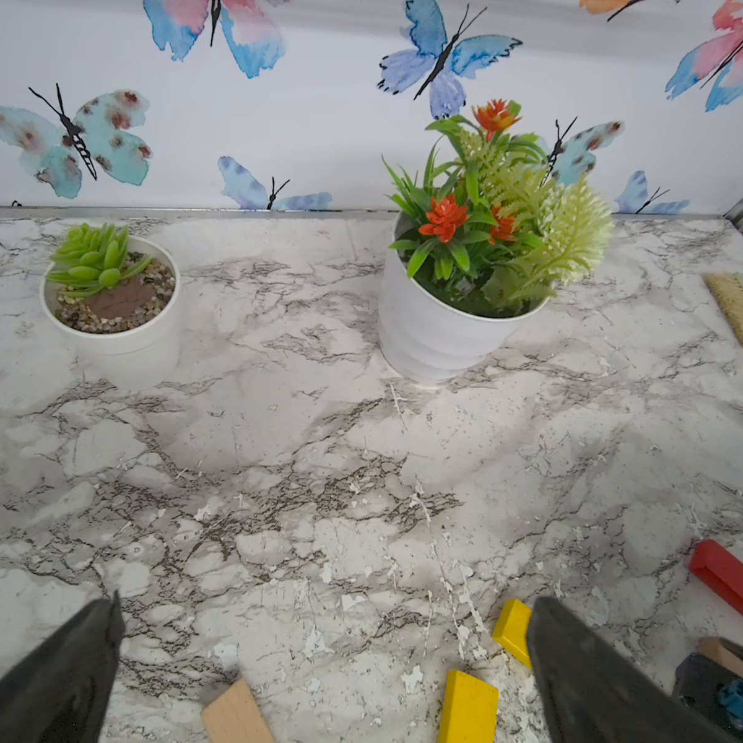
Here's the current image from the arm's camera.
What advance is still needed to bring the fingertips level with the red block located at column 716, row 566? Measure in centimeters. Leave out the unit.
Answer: 17.0
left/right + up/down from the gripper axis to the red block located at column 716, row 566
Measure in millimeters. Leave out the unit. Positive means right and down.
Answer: (321, 187)
